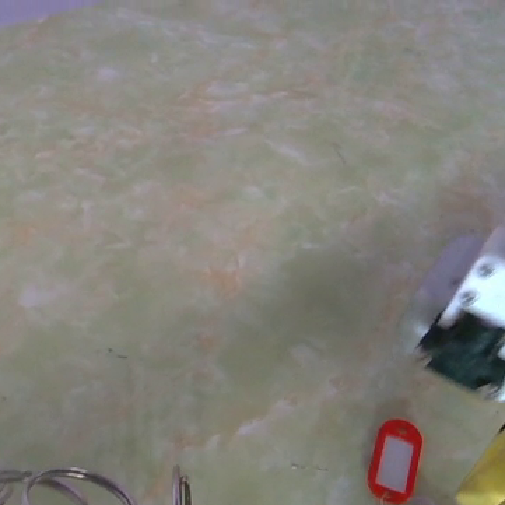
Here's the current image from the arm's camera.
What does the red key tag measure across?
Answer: 2.2 cm.
